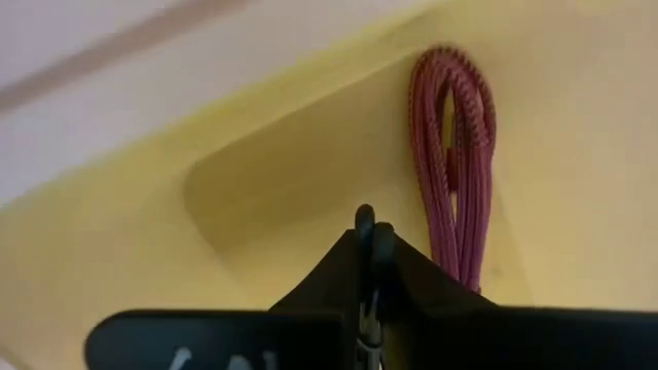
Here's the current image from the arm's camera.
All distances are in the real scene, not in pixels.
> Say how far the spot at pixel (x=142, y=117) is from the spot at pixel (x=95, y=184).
About 3 cm.
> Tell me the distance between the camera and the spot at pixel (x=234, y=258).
That's 12 cm.
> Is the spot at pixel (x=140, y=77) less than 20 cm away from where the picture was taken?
Yes
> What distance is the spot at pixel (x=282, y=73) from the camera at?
Looks like 11 cm.
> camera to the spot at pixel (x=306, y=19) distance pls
It's roughly 10 cm from the lens.
